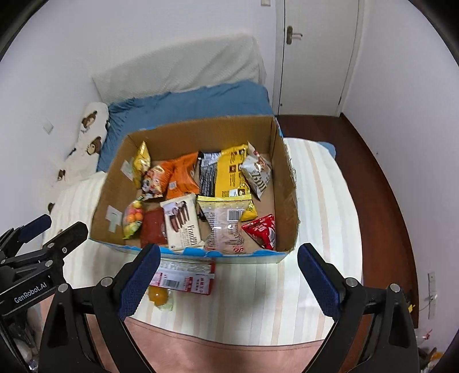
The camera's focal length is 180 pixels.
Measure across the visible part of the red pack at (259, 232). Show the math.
Actual size ≈ 4.8 cm
Opposite edges: (246, 233), (275, 232)
Size in pixels = √((275 - 246)² + (233 - 232)²) = 29 px
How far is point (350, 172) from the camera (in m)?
1.319
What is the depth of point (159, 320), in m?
0.239
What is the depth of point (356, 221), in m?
0.268
